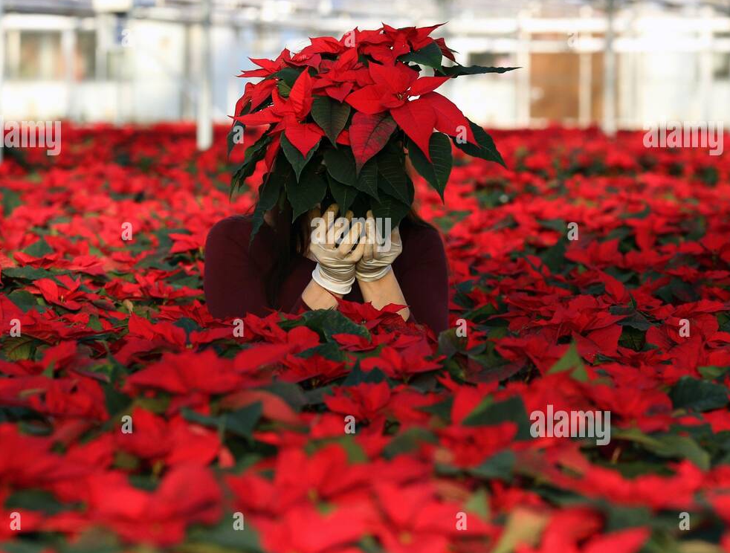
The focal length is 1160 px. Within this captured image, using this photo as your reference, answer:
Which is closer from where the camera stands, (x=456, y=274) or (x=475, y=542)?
(x=475, y=542)

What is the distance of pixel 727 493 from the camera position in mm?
1205

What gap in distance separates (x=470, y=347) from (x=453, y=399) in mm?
333

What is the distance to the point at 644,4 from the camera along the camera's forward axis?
25.5m

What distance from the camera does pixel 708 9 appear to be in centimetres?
2611

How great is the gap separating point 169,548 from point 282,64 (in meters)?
1.31

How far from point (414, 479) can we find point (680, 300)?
179cm

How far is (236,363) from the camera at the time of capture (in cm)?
147

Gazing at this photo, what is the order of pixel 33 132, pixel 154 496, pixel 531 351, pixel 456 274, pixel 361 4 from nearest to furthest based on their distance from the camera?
1. pixel 154 496
2. pixel 531 351
3. pixel 456 274
4. pixel 33 132
5. pixel 361 4

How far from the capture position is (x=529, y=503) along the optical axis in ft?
3.97

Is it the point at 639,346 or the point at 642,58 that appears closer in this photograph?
the point at 639,346

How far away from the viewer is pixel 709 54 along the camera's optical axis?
26230mm

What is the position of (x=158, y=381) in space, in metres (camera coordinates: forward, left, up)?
(1.39, 0.25, -0.13)

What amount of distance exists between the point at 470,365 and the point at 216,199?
3.88m

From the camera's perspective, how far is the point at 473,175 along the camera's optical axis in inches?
257

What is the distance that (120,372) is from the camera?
1.61m

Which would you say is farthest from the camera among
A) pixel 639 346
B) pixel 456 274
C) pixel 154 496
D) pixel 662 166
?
pixel 662 166

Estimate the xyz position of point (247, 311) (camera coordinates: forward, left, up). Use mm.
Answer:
(2562, 260, -77)

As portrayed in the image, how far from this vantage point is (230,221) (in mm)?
2576

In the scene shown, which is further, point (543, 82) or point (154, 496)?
point (543, 82)

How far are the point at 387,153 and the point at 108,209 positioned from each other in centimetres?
264

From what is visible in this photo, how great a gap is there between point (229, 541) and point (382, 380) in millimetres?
583

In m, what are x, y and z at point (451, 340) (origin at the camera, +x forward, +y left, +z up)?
(1.86, -0.14, -0.10)
